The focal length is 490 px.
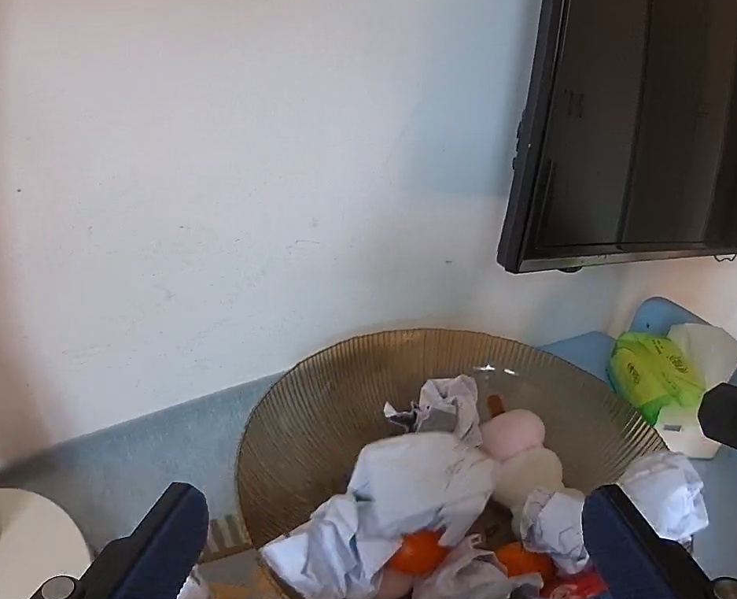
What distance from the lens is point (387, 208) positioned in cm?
33.8

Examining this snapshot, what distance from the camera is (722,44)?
28.4 centimetres

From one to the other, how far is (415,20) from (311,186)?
131 mm

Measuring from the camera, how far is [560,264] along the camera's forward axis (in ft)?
0.950

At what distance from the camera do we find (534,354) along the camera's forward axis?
0.352m

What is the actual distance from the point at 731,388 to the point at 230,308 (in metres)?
0.282

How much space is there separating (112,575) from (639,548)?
0.098 meters

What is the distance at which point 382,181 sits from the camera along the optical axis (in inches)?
12.84

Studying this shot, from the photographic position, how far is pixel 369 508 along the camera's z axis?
0.673 ft

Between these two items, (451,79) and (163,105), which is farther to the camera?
(451,79)

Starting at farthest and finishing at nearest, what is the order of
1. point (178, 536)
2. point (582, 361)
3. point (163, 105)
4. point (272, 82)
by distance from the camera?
1. point (582, 361)
2. point (272, 82)
3. point (163, 105)
4. point (178, 536)

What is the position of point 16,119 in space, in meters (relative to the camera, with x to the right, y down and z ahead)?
(-0.186, -0.101, 0.193)

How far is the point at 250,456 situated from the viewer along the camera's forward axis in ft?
0.797

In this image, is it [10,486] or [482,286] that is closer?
[10,486]

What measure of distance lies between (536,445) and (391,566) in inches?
6.05

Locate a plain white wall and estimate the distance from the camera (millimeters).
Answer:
(207, 142), 257 millimeters

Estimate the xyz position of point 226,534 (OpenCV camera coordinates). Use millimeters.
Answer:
(-90, 143, 265)

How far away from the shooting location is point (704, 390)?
0.349 metres
